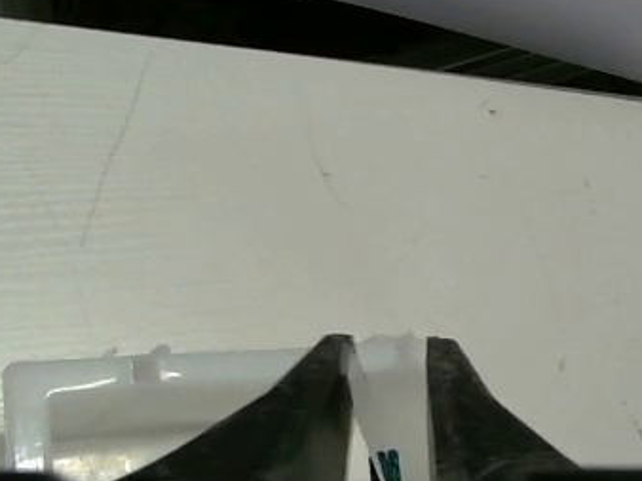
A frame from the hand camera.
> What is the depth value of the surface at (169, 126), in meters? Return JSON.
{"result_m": 0.339}
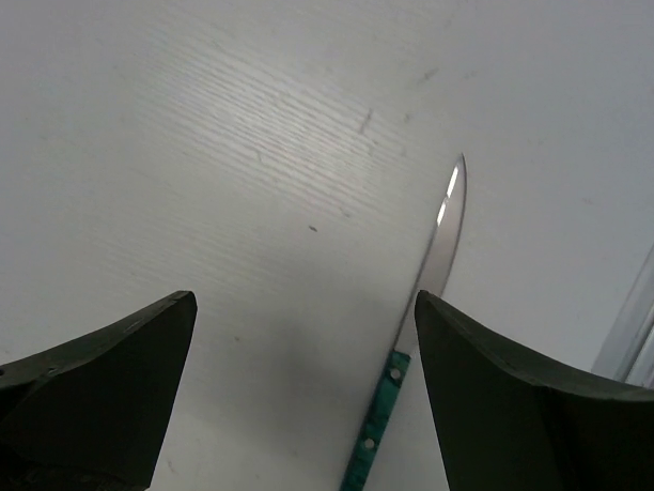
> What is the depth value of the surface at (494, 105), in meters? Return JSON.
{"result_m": 0.243}
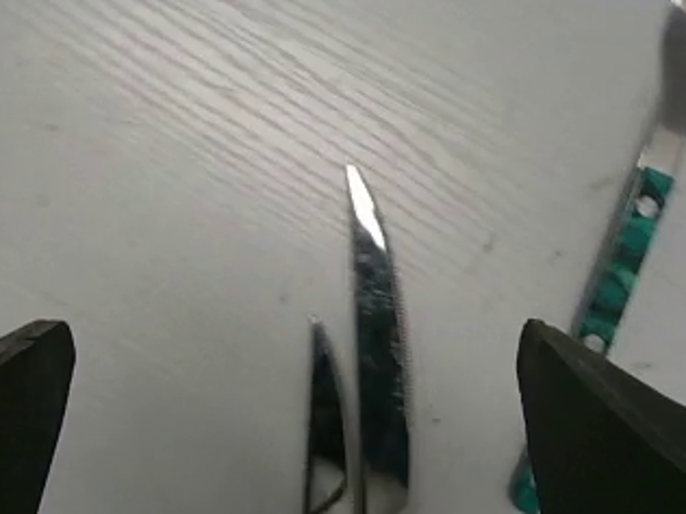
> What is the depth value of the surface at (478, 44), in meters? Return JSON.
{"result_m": 0.278}
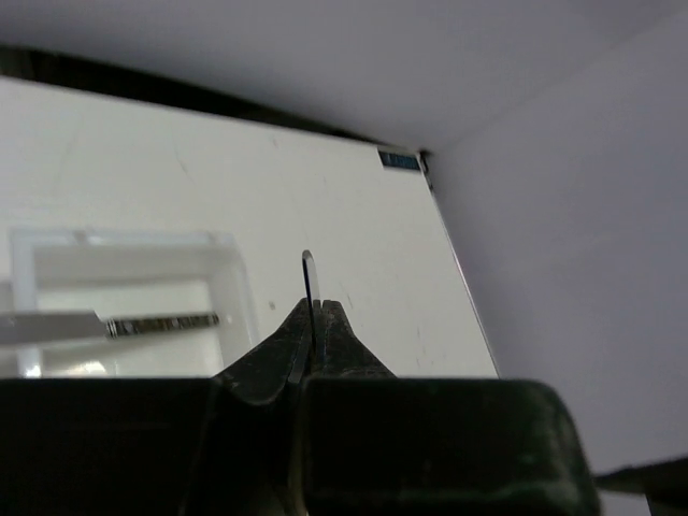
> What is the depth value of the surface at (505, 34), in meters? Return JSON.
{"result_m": 0.511}
